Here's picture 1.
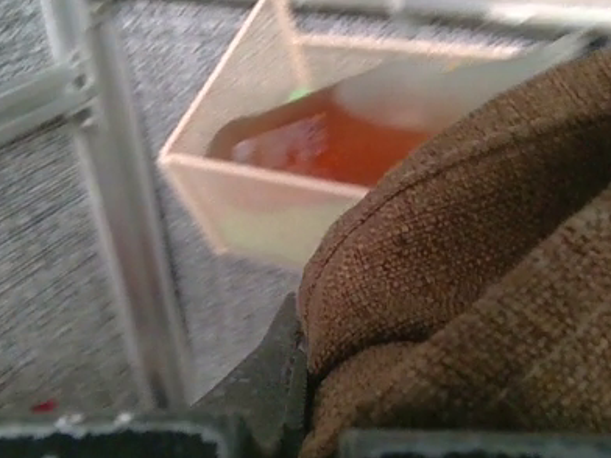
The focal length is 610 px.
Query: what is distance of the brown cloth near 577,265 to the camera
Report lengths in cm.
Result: 6.7 cm
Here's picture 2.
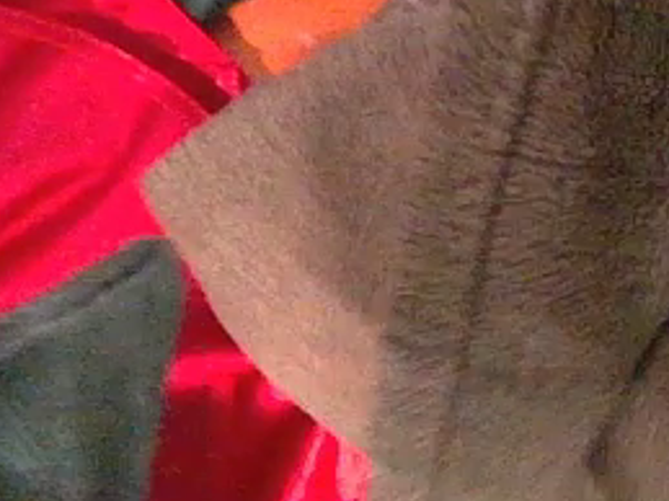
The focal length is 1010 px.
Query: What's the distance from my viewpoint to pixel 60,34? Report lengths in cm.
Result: 34.8 cm
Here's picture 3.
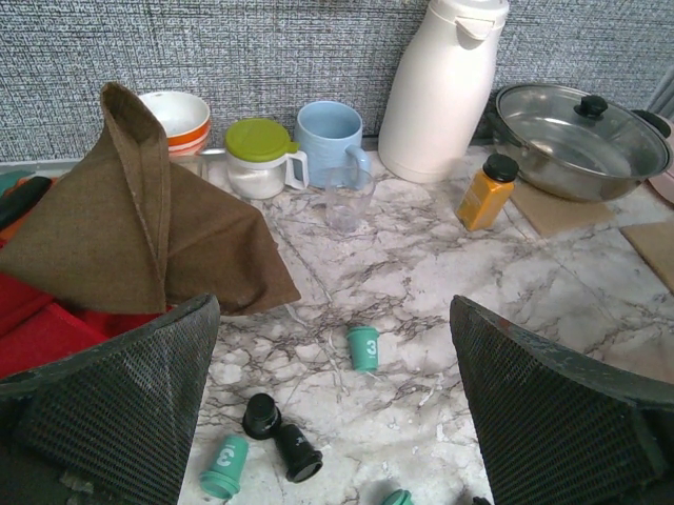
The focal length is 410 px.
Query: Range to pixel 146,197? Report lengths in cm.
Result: 43.2 cm
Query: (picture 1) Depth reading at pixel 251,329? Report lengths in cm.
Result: 63.0 cm
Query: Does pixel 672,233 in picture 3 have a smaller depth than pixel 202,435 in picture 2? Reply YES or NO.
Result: NO
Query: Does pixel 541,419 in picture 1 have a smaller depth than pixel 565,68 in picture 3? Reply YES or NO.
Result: YES
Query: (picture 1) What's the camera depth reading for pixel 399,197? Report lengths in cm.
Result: 8.9 cm
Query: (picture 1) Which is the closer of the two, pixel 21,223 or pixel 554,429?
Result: pixel 554,429
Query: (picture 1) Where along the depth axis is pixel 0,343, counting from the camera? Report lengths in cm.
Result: 50.3 cm
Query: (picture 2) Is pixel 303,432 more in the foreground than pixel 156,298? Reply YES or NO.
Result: NO
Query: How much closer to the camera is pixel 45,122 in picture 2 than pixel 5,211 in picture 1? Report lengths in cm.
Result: 14.3 cm
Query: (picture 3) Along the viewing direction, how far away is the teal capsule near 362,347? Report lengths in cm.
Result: 42.7 cm
